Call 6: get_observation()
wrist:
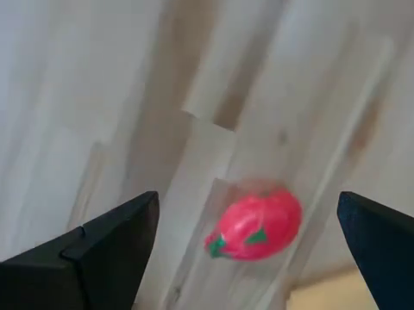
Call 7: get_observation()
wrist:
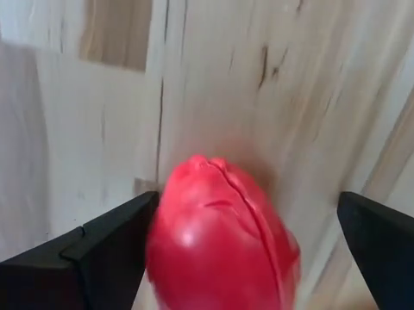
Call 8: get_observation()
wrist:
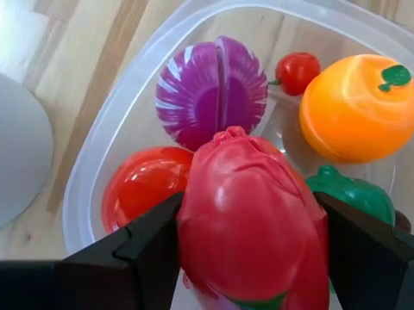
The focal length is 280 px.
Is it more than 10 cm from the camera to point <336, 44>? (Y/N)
Y.
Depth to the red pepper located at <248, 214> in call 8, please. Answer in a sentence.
The z-distance from the camera to the red pepper located at <248, 214> in call 8 is 7.4 cm.
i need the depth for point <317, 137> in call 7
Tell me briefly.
The depth of point <317, 137> in call 7 is 9.7 cm.
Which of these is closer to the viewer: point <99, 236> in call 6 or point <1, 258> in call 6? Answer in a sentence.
From the camera's viewpoint, the closer of point <99, 236> in call 6 and point <1, 258> in call 6 is point <99, 236> in call 6.
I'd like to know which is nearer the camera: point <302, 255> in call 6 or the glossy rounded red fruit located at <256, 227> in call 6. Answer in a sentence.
Of point <302, 255> in call 6 and the glossy rounded red fruit located at <256, 227> in call 6, the one in front from the camera's view is the glossy rounded red fruit located at <256, 227> in call 6.
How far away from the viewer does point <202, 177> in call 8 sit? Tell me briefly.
The depth of point <202, 177> in call 8 is 8.2 cm.
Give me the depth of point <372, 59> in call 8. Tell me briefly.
Point <372, 59> in call 8 sits 11.7 cm from the camera.
